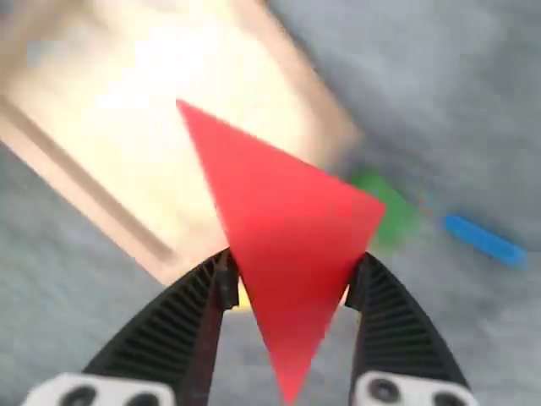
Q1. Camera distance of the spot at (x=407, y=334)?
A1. 9.0 centimeters

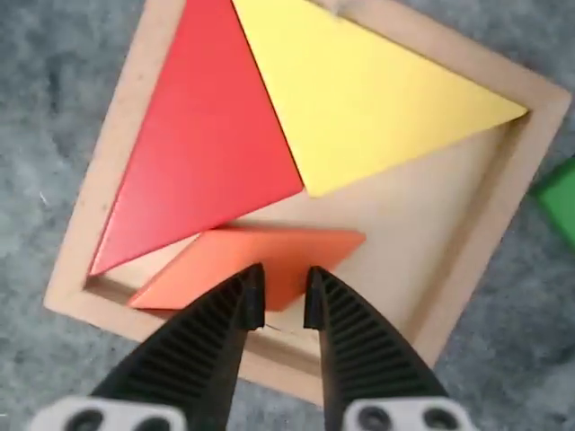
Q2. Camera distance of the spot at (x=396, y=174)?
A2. 12.8 centimeters

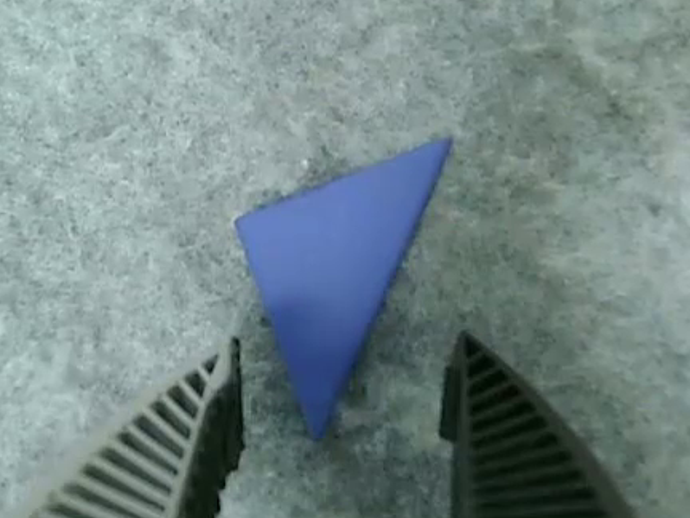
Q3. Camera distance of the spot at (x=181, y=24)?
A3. 13.7 centimeters

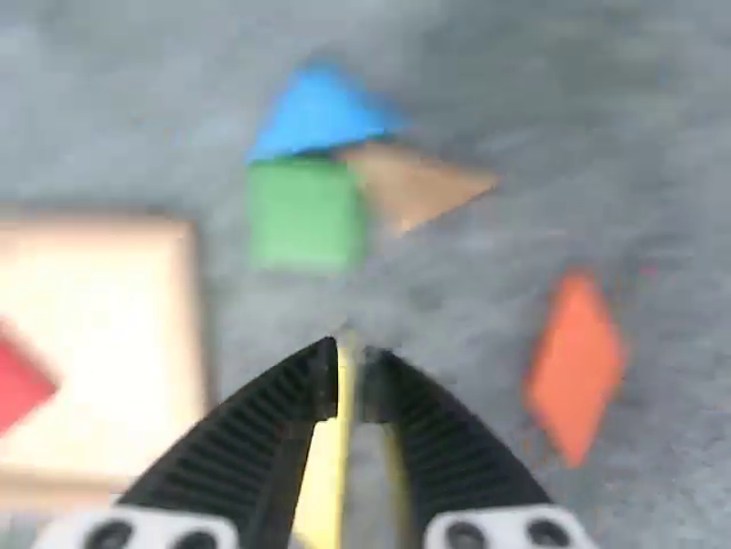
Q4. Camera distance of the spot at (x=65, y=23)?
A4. 16.8 centimeters

